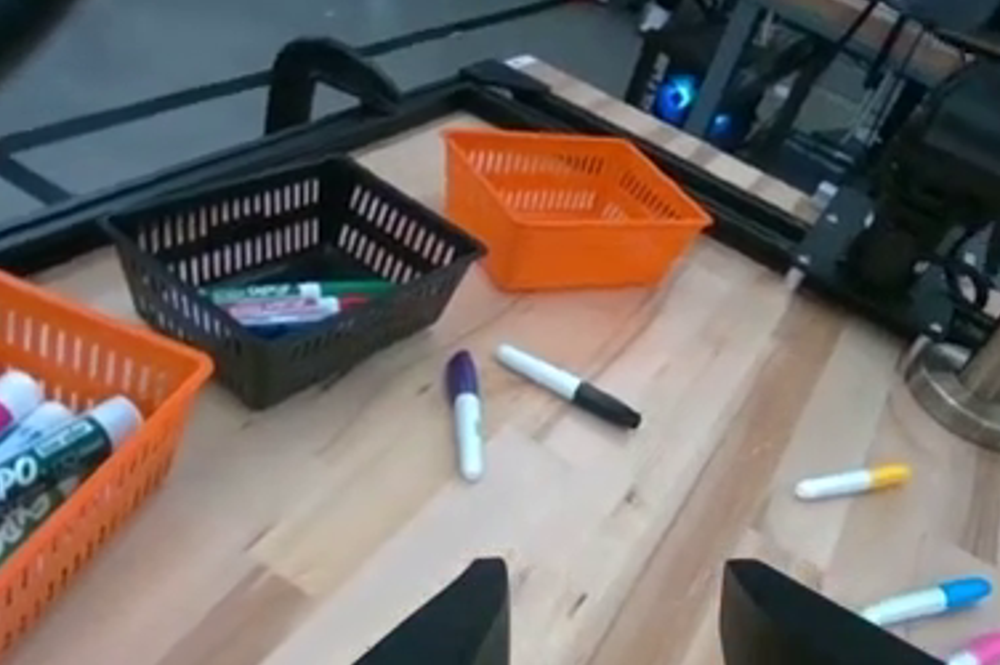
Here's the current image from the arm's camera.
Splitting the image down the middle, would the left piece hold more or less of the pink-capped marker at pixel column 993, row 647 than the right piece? Less
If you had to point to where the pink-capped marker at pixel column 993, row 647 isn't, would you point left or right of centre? Left
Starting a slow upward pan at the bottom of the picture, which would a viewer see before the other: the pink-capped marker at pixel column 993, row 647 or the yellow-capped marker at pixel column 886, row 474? The pink-capped marker
